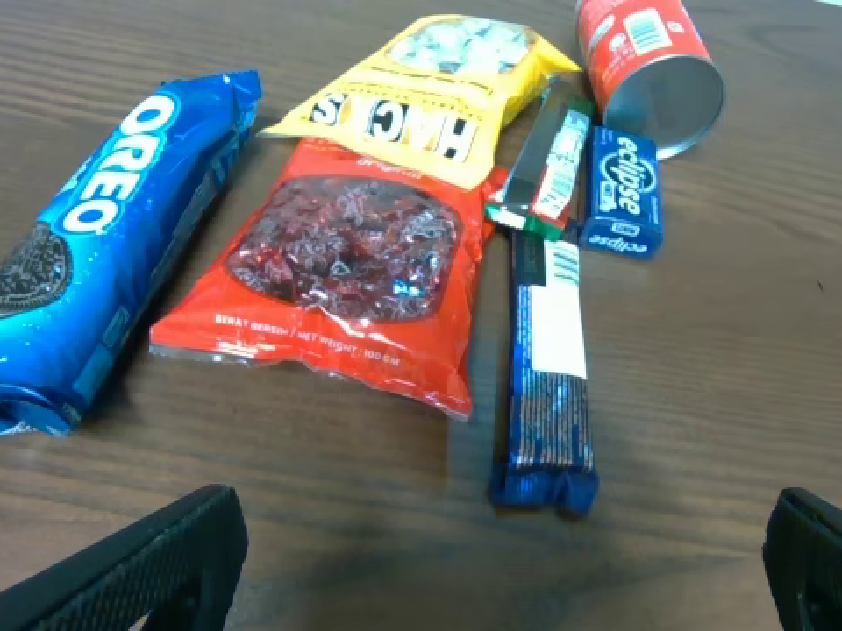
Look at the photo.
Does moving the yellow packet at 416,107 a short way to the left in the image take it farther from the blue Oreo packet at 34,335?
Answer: no
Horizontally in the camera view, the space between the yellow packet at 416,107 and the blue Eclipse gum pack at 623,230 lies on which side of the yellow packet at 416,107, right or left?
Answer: right
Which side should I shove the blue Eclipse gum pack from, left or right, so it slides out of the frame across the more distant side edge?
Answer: right
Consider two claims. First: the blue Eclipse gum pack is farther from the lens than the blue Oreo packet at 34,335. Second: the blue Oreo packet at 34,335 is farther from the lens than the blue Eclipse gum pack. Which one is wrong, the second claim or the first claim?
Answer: the second claim
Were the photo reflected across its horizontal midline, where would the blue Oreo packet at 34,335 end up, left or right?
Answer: left
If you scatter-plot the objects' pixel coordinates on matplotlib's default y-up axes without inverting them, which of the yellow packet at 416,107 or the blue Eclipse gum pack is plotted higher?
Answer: the blue Eclipse gum pack
